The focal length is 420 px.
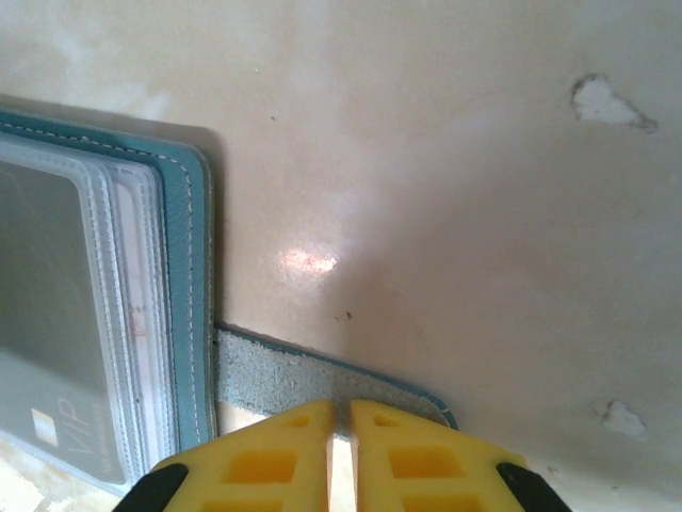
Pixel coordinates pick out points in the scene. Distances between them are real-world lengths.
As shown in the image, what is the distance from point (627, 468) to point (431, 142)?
70mm

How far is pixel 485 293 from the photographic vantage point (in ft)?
0.242

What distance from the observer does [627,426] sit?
0.074m

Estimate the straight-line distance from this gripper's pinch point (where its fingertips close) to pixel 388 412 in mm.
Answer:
16

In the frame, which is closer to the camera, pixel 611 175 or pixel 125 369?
pixel 611 175

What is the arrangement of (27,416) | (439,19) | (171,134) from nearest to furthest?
(439,19), (171,134), (27,416)

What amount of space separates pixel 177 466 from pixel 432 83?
70mm

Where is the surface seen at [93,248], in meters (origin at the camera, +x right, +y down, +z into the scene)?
(-0.051, -0.003, 0.085)

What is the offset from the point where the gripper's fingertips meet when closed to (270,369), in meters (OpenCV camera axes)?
(-0.017, -0.010, 0.002)

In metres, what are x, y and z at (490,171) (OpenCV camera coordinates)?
(0.024, -0.014, 0.066)

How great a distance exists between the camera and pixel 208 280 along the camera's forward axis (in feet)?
0.289

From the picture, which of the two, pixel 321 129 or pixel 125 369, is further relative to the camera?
pixel 125 369

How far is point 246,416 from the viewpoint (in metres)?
0.106

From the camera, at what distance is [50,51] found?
3.36 inches

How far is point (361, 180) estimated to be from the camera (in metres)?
0.074

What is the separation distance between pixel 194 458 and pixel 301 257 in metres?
0.040

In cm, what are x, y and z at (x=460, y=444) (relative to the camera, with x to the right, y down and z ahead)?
(2.0, 3.0, 6.9)

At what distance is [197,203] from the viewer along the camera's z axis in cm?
8.0

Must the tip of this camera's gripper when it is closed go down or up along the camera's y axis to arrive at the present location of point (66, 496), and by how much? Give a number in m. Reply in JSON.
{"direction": "down", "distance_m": 0.054}

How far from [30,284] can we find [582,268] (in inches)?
4.47

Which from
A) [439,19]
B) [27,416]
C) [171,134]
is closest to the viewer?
[439,19]

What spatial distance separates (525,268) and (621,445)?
3.9cm

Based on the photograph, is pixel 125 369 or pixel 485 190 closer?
pixel 485 190

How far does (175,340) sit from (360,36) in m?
0.073

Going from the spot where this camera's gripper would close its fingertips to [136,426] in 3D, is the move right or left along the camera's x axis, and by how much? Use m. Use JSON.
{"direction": "left", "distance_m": 0.051}

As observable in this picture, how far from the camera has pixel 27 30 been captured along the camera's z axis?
3.36 inches

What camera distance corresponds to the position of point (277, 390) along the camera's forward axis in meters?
0.097
